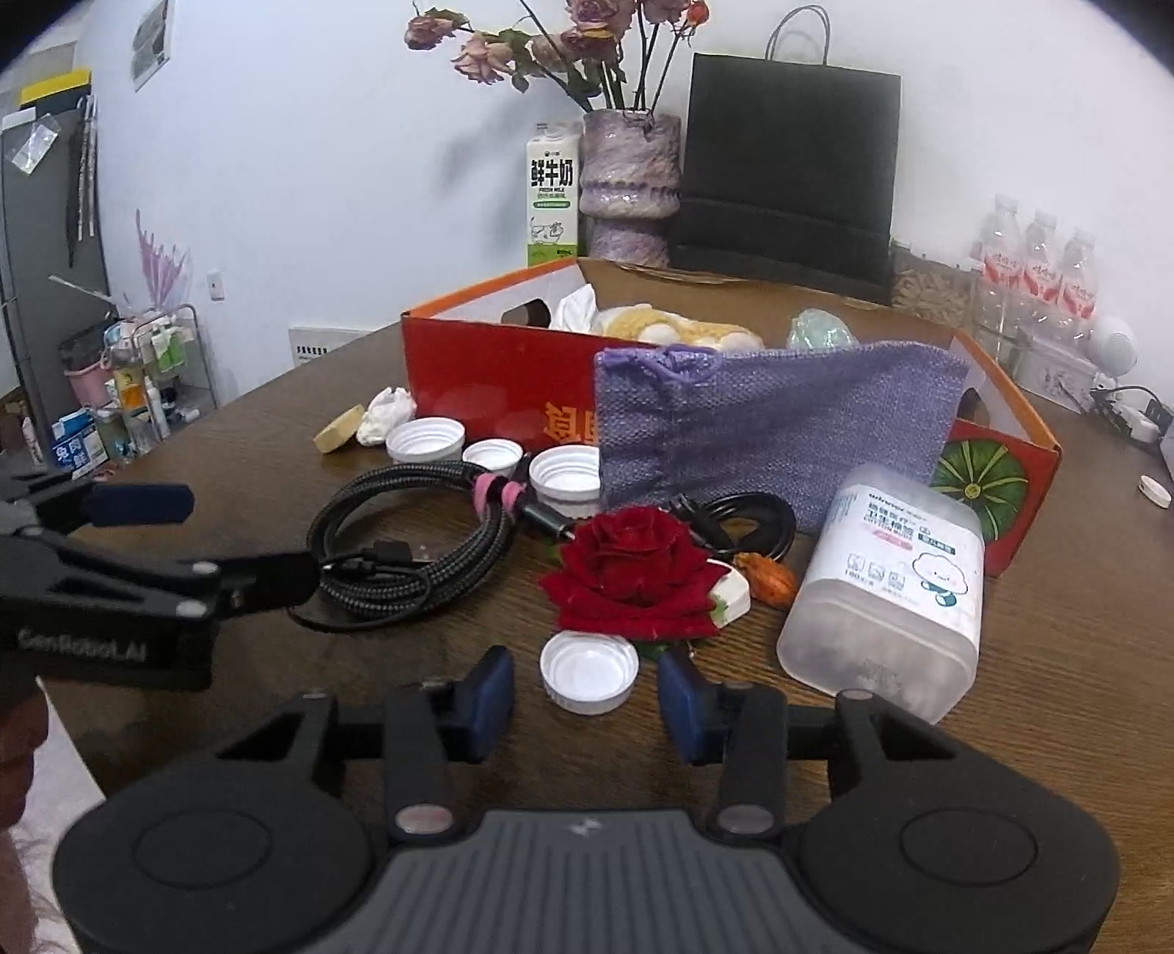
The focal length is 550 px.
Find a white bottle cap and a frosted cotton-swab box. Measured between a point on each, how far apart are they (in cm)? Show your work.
White bottle cap: pixel (588, 672), depth ≈ 16.0 cm
Frosted cotton-swab box: pixel (891, 587), depth ≈ 14.3 cm
Offset across the image ≈ 9.3 cm
Depth offset = 16.0 - 14.3 = 1.7 cm
Total distance = √(offset across the image² + depth offset²) = √(9.3² + 1.7²) = 9.5 cm
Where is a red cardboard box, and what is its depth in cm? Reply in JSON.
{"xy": [483, 366], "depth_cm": 25.9}
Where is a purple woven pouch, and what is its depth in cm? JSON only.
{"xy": [771, 425], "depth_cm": 19.8}
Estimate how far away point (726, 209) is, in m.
0.552
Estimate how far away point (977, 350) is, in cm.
28.8
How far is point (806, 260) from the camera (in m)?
0.540
